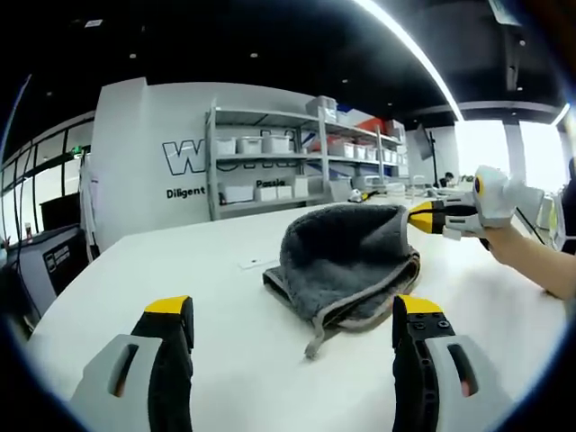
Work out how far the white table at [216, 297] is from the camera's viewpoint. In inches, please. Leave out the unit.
9.6

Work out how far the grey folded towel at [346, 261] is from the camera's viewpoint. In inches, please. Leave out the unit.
9.7

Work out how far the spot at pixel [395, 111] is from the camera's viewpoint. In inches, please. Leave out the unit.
154.0

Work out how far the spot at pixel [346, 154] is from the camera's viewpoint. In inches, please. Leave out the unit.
112.6

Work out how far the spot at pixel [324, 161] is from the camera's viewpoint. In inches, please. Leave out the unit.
97.1

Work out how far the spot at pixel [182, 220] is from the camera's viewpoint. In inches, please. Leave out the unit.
85.2

